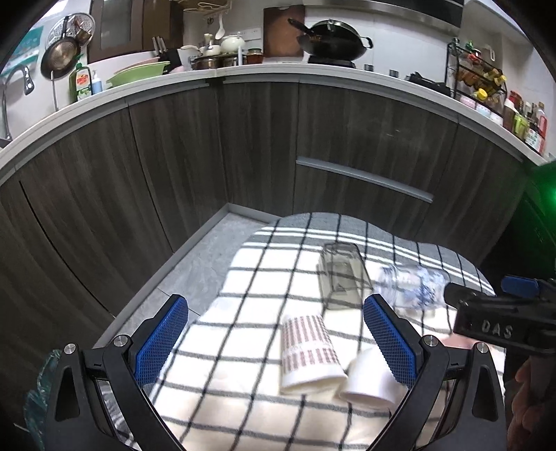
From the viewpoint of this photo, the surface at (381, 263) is 0.359 m away.
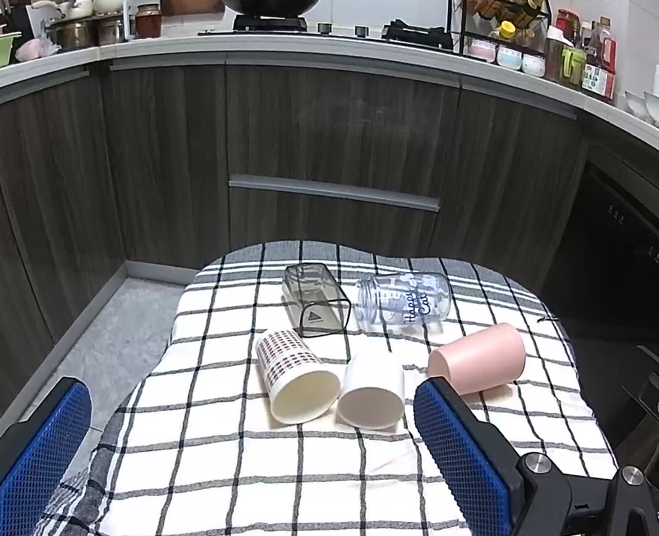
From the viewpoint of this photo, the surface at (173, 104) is 0.927 m away.
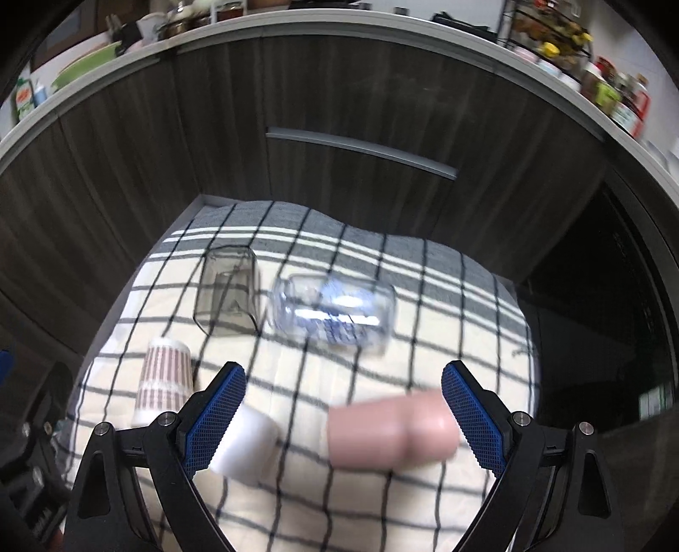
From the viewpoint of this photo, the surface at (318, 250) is 0.353 m away.
